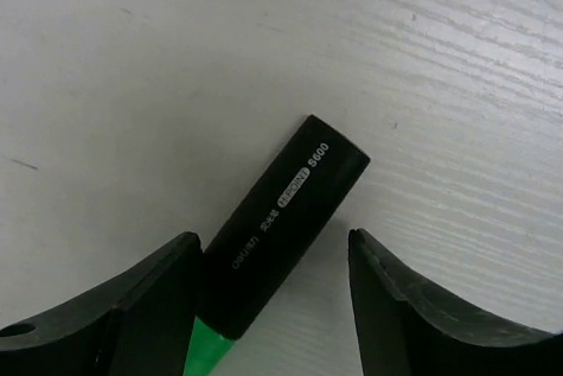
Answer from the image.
Straight-line range from the fingertips to the green highlighter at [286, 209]: 13 mm.
